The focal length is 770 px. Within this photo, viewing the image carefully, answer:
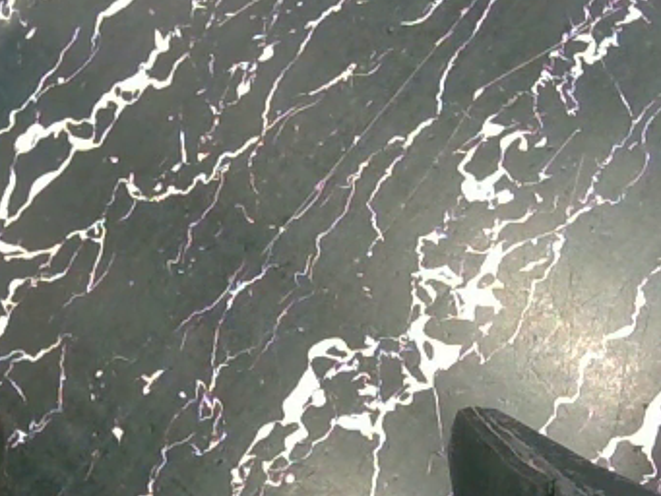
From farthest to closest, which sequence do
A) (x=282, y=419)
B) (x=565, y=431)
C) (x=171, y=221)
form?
1. (x=171, y=221)
2. (x=282, y=419)
3. (x=565, y=431)

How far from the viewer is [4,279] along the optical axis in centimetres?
42.5

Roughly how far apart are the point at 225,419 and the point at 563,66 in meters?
0.239

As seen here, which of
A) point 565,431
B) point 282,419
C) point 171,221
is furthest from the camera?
point 171,221

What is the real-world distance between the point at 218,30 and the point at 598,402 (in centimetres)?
27.1

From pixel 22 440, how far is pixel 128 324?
0.092 metres

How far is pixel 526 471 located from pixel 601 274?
271mm

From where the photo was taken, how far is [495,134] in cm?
38.4

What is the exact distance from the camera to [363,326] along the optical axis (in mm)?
380

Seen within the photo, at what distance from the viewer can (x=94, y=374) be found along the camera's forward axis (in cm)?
40.4

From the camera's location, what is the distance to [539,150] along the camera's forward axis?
0.378 meters

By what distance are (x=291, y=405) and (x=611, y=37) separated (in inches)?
9.16

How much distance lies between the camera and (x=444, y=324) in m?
0.372

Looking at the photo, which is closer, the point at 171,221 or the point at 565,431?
the point at 565,431

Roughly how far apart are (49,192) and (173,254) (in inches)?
3.40

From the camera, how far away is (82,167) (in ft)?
1.398

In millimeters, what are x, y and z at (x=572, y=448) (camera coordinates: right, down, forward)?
(111, 92, 352)

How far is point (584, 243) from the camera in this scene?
36.7cm

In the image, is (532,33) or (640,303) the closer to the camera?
(640,303)

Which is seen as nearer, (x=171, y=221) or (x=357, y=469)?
(x=357, y=469)

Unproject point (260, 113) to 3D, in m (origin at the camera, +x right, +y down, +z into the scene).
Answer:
(-0.037, -0.070, 0.410)

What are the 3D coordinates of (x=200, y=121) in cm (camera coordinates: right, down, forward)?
(-7.0, -6.8, 41.6)

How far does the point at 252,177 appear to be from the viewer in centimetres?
40.5
